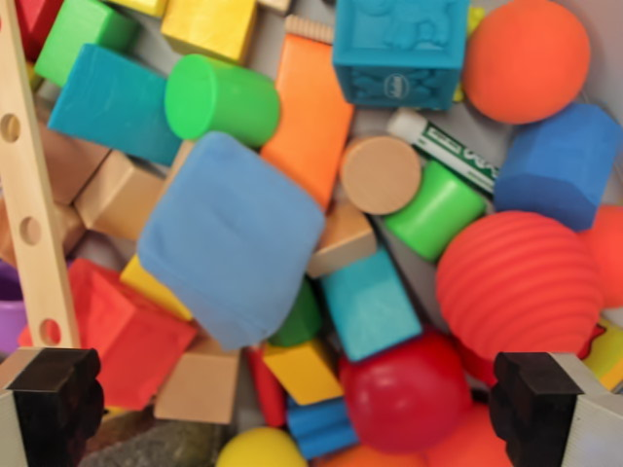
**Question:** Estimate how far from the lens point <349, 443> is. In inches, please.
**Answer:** I'd estimate 12.4 in.

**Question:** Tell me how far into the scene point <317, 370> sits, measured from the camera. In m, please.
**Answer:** I'd say 0.297 m.

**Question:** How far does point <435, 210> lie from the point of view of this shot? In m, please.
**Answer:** Close to 0.271 m.

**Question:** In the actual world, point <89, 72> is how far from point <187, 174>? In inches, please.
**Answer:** roughly 2.8 in

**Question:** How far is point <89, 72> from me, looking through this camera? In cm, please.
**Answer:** Roughly 23.2 cm from the viewpoint.

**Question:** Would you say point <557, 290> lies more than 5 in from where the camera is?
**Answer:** yep

